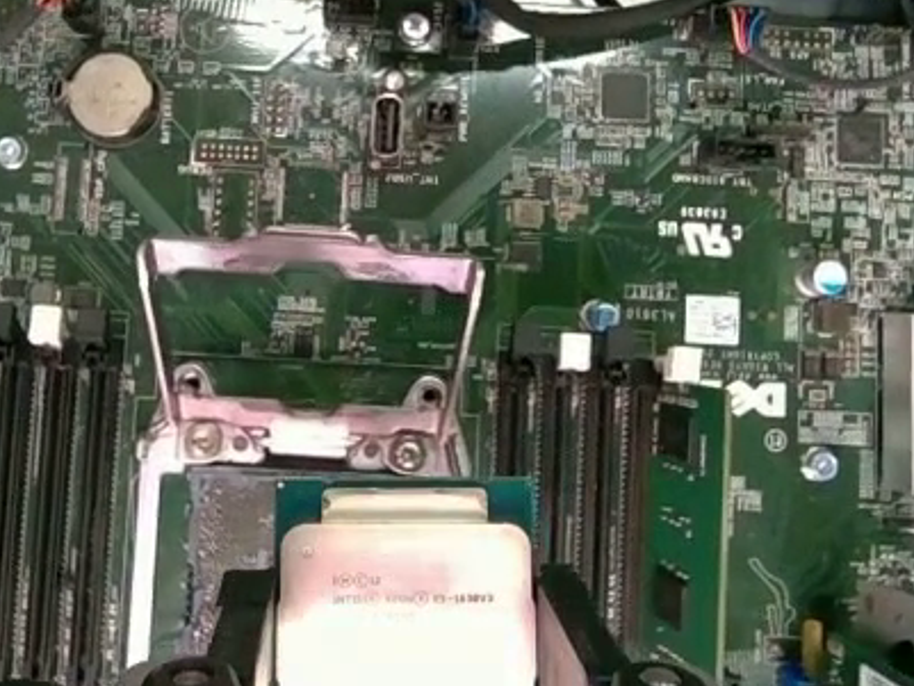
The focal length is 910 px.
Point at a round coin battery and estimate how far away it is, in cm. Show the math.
Position in the image: (110, 96)
Edge pixels: (77, 61), (146, 130)
Size in pixels = √((146 - 77)² + (130 - 61)²) = 98 px
True size ≈ 2.3 cm
Depth = focal length · true size / size in pixels = 910 · 2.3 / 98 = 21.4 cm
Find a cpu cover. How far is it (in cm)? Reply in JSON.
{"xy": [308, 263], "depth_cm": 21.4}
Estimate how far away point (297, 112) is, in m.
0.218
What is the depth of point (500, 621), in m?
0.145
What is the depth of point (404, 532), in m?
0.150
